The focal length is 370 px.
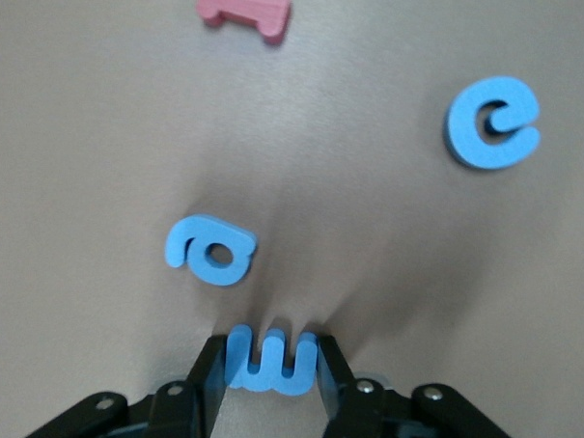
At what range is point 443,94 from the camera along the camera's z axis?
0.138 metres

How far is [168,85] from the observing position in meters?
0.145

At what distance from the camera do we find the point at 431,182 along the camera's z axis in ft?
0.466

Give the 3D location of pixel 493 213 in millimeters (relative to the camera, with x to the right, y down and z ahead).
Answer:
(78, -2, 142)

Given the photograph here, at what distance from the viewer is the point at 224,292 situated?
154 millimetres

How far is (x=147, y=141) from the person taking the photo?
148mm

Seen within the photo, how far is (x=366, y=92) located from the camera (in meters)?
0.140

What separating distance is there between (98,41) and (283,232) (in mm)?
103

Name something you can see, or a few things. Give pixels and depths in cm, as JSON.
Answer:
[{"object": "red letter", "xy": [245, 9], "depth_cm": 13.2}, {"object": "blue w-shaped letter", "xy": [272, 362], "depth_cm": 14.9}]

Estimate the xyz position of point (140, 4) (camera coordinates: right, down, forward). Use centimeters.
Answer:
(-5.8, -8.2, 14.1)

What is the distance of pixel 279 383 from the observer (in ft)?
0.492

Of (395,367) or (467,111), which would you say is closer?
(467,111)

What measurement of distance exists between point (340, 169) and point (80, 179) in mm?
105

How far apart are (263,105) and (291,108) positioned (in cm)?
1.1

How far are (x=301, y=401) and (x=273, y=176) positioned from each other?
0.314ft

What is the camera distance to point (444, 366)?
0.151 meters
